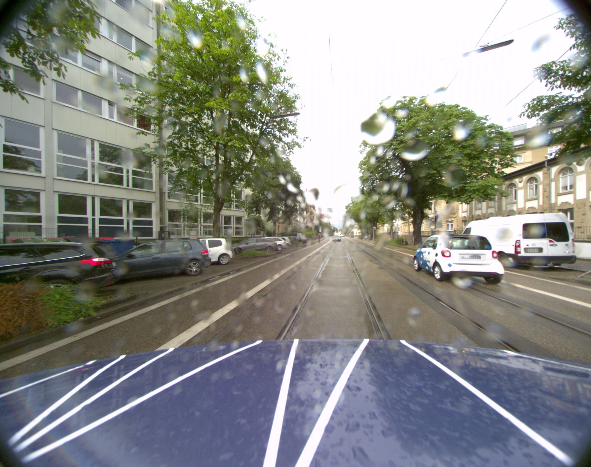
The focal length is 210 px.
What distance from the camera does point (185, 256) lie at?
312 inches

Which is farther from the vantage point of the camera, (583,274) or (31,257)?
(583,274)

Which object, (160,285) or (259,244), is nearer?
(160,285)

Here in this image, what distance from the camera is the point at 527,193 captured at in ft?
69.5

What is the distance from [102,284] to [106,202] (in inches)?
672

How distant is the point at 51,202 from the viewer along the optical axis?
12.2 metres

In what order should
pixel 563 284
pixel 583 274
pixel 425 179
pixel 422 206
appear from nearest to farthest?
pixel 563 284
pixel 583 274
pixel 422 206
pixel 425 179

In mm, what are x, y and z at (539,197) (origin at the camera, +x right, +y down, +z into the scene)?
(23152, -3638, 19803)

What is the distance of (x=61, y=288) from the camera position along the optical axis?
4.70 m

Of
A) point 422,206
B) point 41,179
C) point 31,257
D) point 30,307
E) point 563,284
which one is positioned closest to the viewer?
point 30,307

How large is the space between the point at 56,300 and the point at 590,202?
2965cm

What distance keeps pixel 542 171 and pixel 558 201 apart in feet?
11.2

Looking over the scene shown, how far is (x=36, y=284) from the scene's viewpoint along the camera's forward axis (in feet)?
14.5

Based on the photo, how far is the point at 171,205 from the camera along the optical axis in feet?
68.3

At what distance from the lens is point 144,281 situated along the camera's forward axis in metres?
8.09

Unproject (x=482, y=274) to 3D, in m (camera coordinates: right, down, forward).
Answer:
(4.70, 0.98, 5.24)

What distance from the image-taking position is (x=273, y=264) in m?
11.9

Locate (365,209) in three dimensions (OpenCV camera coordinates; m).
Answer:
(16.66, -6.37, 50.24)

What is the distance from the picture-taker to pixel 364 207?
51.4m

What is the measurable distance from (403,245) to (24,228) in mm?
34705

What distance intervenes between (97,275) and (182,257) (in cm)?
281

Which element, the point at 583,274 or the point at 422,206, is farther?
the point at 422,206

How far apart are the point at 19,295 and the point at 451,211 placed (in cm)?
5210
